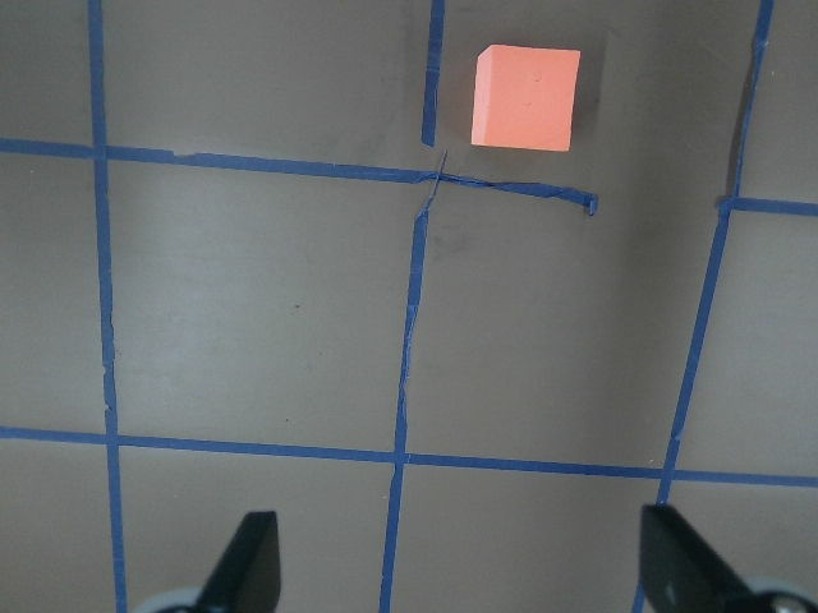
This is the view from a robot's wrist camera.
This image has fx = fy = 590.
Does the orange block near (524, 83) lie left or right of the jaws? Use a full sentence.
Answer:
The orange block near (524, 83) lies to the gripper's right.
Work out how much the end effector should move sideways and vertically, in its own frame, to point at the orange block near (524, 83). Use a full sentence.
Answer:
Aligning the claw with the orange block near (524, 83) in the gripper's frame takes 0.058 m right and 0.178 m up.
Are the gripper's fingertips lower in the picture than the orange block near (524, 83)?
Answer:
Yes.
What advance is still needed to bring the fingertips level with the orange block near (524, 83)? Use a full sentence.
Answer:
The approach depth from the fingertips to the orange block near (524, 83) is about 0.240 m.
